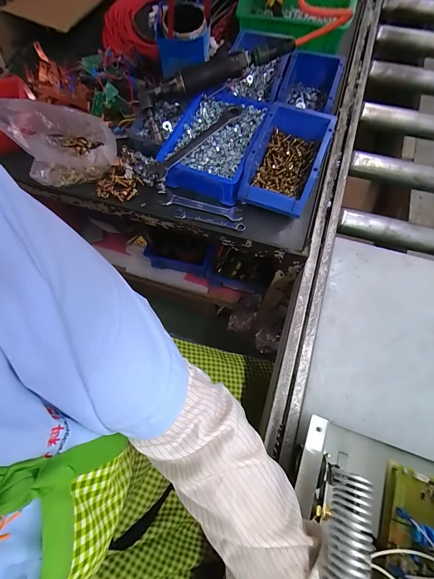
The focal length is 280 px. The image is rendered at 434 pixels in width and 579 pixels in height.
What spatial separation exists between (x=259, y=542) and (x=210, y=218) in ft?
1.412

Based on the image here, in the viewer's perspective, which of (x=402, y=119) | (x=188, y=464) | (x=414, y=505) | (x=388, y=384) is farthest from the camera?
(x=402, y=119)

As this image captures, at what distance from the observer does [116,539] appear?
407 mm

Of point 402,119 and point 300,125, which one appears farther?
point 402,119

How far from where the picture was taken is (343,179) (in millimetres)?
530

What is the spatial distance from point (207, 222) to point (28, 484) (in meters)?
0.419

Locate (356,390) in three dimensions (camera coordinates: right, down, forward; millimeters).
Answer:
(203, 147, 408)

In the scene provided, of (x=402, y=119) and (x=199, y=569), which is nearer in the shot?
(x=199, y=569)

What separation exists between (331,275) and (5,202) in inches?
17.52

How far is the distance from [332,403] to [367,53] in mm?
771

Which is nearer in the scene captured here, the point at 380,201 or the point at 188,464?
the point at 188,464

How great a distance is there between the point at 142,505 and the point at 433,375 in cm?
48.1

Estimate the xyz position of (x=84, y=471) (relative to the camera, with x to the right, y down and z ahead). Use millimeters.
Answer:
(-97, 133, 206)

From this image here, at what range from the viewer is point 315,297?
0.454 metres

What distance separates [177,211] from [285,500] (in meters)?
0.439

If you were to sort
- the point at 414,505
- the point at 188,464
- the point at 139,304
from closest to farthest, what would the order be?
the point at 139,304, the point at 188,464, the point at 414,505

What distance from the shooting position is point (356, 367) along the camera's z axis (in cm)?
42.0

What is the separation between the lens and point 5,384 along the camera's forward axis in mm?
136

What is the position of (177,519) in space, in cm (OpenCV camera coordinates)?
(-6.2, 36.8, 44.9)

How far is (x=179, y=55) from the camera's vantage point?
0.525 meters

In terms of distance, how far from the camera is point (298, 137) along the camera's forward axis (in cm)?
51.4

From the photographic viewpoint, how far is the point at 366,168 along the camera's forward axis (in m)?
0.577

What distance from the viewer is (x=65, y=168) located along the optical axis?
1.668 ft
